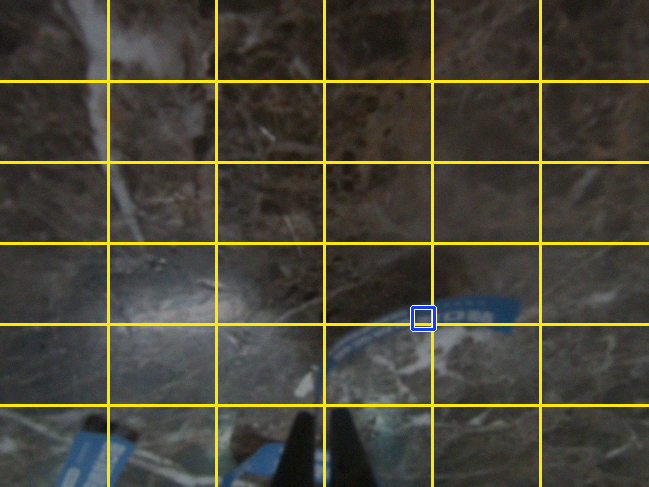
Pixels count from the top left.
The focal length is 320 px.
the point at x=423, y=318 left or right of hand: Right
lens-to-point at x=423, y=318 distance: 102mm
